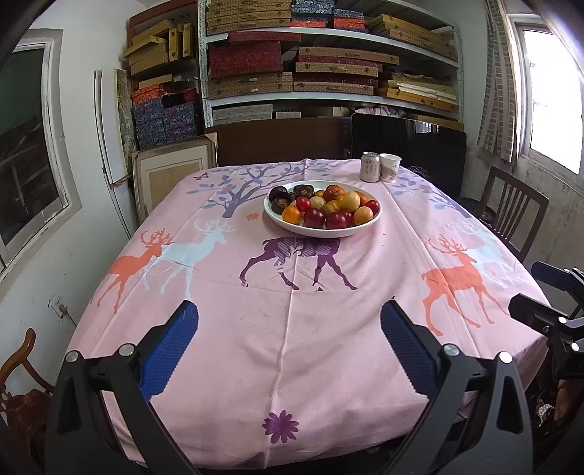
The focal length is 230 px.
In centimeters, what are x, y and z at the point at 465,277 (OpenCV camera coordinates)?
(30.6, 6.4, 29.8)

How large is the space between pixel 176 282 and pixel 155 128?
4.985ft

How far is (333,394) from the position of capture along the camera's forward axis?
17.7 cm

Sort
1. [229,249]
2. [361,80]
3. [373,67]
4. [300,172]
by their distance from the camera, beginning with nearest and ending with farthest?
[229,249], [300,172], [373,67], [361,80]

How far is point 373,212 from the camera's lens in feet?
1.46

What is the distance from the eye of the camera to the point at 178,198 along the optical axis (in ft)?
1.99

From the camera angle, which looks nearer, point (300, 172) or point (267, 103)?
point (300, 172)

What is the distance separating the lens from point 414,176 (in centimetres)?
69.7

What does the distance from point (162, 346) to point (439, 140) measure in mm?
1769

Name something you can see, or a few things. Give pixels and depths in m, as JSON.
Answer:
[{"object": "paper cup", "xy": [390, 167], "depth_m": 0.639}, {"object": "drink can", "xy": [369, 166], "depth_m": 0.647}, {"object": "white bowl", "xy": [288, 225], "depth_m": 0.399}, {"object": "pink deer-print cloth", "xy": [292, 329], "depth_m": 0.260}]

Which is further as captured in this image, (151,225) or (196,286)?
(151,225)

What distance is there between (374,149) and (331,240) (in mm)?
1136

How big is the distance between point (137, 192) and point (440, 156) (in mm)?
2189

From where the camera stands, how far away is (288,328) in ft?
0.86

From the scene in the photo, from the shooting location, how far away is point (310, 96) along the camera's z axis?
120.5 centimetres

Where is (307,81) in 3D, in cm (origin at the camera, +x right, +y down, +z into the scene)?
(11.9, -99.2, 114.5)

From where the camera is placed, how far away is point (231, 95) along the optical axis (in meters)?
1.16

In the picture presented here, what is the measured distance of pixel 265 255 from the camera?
1.269ft
